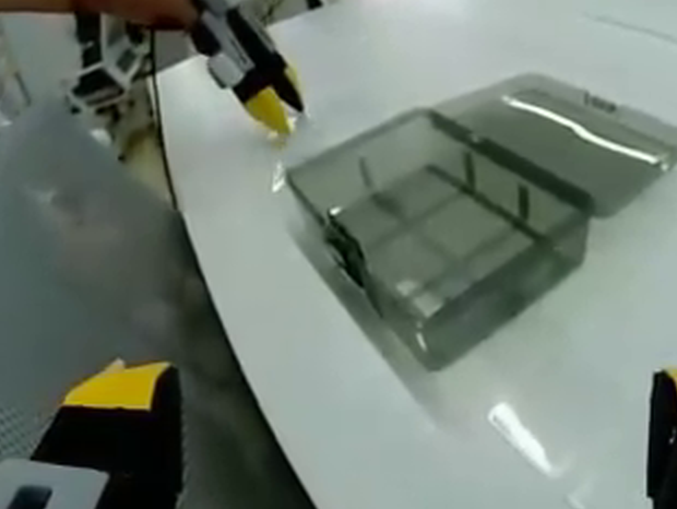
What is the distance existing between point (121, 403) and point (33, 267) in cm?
17.5

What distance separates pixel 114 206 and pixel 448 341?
26.2 cm

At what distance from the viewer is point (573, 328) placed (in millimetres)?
213

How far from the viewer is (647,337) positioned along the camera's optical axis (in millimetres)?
193

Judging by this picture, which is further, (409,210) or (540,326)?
(409,210)

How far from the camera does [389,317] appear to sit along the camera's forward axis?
9.39 inches

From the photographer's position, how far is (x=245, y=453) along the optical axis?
224mm

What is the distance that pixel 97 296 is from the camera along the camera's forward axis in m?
0.254

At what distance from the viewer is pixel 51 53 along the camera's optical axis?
125.79 inches

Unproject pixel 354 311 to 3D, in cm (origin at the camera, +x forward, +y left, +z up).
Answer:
(26.7, -0.9, -3.3)

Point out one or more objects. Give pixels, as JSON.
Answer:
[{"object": "smoky clear plastic box", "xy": [429, 221]}]

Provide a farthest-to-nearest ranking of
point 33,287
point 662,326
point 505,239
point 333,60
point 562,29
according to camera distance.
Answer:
point 333,60 → point 562,29 → point 505,239 → point 33,287 → point 662,326

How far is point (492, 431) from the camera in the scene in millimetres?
191

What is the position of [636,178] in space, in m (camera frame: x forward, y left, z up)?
(0.238, -0.181, 0.041)

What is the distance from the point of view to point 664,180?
0.858 ft

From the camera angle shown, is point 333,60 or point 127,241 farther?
point 333,60

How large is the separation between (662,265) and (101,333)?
0.319m

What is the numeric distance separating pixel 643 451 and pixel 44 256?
0.320 meters
